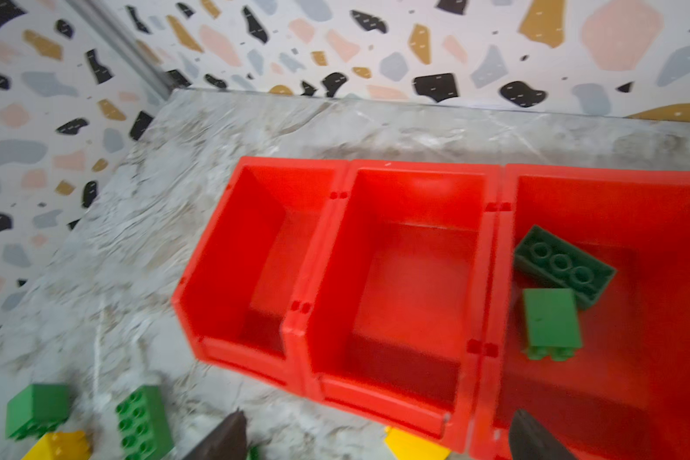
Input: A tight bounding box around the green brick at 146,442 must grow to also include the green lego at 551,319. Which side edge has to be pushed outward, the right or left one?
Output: right
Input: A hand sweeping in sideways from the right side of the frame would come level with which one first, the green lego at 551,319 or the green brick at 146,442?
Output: the green lego
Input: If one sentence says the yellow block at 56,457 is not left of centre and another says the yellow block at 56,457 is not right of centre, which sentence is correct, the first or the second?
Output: the second
